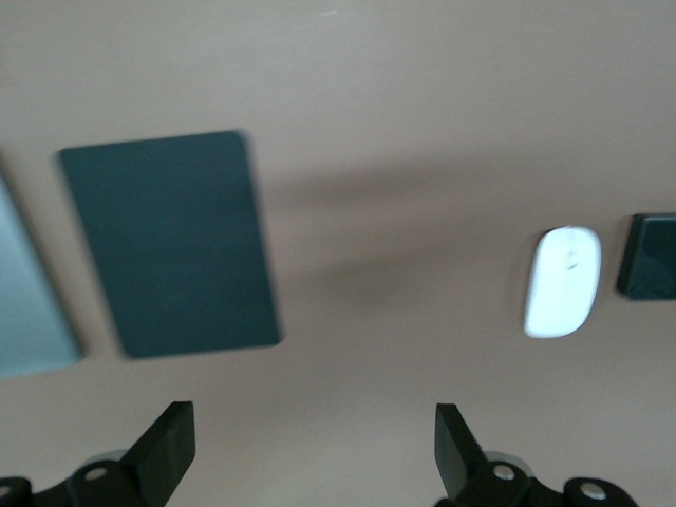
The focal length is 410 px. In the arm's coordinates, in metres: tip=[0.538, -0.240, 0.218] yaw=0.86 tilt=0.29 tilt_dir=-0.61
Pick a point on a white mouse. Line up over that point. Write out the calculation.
White mouse: at (566, 264)
Going straight down, the gripper lands at: (321, 235)
Error right in the image ≈ 0.226 m
Error up in the image ≈ -0.031 m
Image right, in the arm's axes = (cos(yaw), sin(yaw)) = (cos(0.86), sin(0.86)) = (0.652, 0.758)
Image up, in the arm's axes = (-sin(yaw), cos(yaw)) = (-0.758, 0.652)
Move = error right × image right + error up × image up = 0.226 × (0.652, 0.758) + (-0.031) × (-0.758, 0.652) = (0.171, 0.151) m
Target = tip + move = (0.538, -0.240) + (0.171, 0.151) = (0.709, -0.089) m
Length of the move = √(0.171² + 0.151²) = 0.228 m
Lined up already (within 0.02 m)? 0.228 ≥ 0.02, so no
